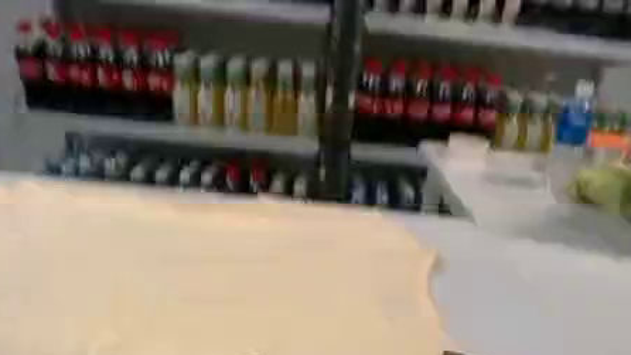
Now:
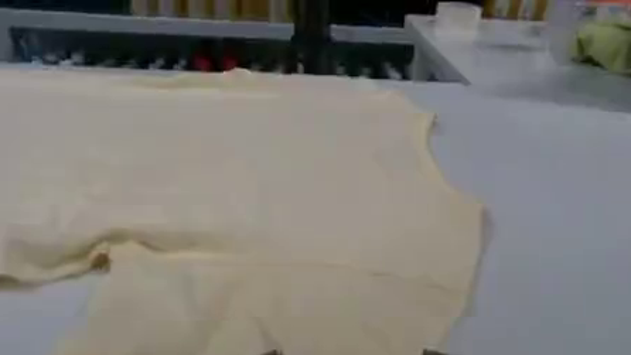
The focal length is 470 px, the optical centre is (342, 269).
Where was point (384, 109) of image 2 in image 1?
[392, 246]
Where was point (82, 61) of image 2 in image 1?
[125, 161]
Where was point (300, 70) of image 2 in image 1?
[321, 189]
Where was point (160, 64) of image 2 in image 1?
[195, 169]
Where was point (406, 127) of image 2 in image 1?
[411, 267]
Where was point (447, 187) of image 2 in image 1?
[444, 333]
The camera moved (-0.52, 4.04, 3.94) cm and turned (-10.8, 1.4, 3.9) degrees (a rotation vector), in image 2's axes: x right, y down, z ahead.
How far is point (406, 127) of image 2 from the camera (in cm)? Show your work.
Same point in image 1: (411, 267)
Lens distortion: small
With the camera's turn undone = (411, 267) rotated by (10.8, -1.4, -3.9) degrees = (397, 173)
Shift in y = 173 − 127 = 46 px
Pixels from centre = 173 − 269 = -96 px
Depth = (focal length × move down − pixels from centre × move ahead) / shift = (470 × 4.04 − (-96) × 3.94) / 46 = (1898.8 − (-378.24)) / 46 = 2277.04 / 46 = 49.5 cm
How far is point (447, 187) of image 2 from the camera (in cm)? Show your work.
Same point in image 1: (444, 333)
Lens distortion: small
With the camera's turn undone = (444, 333) rotated by (10.8, -1.4, -3.9) degrees = (432, 237)
Shift in y = 237 − 187 = 50 px
Pixels from centre = 237 − 269 = -32 px
Depth = (focal length × move down − pixels from centre × move ahead) / shift = (470 × 4.04 − (-32) × 3.94) / 50 = (1898.8 − (-126.08)) / 50 = 2024.88 / 50 = 40.5 cm
